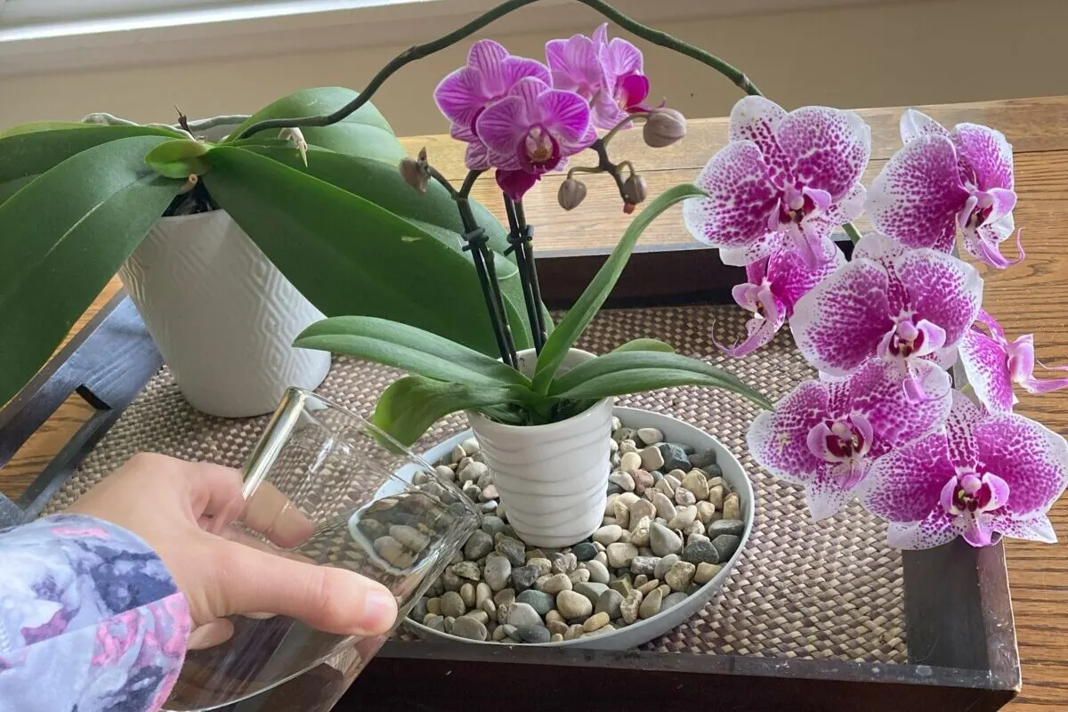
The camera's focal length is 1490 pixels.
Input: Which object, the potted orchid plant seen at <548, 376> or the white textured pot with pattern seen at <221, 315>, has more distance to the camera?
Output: the white textured pot with pattern
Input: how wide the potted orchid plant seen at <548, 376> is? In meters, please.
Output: 0.241m
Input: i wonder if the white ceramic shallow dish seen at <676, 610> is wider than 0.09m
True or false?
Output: true
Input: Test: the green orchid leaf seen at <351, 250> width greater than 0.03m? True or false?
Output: true
